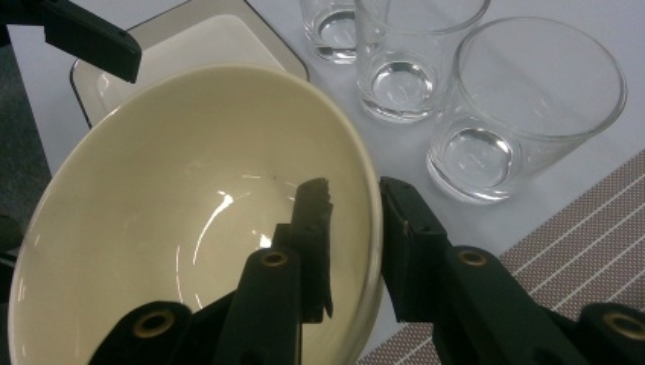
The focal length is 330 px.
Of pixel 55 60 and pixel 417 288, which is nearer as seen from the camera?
pixel 417 288

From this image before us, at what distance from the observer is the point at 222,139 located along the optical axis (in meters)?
0.130

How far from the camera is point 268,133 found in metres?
0.124

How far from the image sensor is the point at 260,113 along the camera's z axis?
11.5 cm

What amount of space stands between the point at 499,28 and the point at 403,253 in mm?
150

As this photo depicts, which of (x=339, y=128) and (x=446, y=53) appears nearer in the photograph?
(x=339, y=128)

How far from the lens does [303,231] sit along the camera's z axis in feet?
0.238

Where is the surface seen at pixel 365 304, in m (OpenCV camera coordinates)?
(0.011, 0.029, 0.078)

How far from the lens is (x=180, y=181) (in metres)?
0.139

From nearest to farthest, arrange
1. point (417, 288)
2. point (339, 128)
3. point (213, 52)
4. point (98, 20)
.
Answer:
point (417, 288) → point (339, 128) → point (98, 20) → point (213, 52)

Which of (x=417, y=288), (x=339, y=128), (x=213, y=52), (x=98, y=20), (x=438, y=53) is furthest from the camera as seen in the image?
(x=213, y=52)

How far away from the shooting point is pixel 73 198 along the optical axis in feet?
0.344

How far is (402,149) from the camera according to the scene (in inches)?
9.13

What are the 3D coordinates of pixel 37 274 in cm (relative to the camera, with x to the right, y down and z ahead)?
(-8.3, 2.7, 9.6)

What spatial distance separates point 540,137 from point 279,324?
13.5 centimetres

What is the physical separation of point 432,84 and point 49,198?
0.624ft

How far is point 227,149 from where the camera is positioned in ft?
0.443

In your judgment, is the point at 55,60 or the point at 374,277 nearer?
the point at 374,277

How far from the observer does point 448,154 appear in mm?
187

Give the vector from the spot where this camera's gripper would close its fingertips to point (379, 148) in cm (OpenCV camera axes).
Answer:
(3.2, -3.3, 12.1)

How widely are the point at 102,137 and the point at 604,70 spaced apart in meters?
0.208

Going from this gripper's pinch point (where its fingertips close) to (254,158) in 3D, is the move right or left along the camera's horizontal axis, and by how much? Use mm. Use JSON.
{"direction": "left", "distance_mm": 37}

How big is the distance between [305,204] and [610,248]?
20.9cm

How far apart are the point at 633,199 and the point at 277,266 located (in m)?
0.249

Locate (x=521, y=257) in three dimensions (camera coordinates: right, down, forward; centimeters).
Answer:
(11.9, 4.4, 19.5)

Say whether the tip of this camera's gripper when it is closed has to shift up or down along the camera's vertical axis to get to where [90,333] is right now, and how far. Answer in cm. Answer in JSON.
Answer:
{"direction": "down", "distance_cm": 3.9}

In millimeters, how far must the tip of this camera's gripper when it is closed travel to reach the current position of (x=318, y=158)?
21
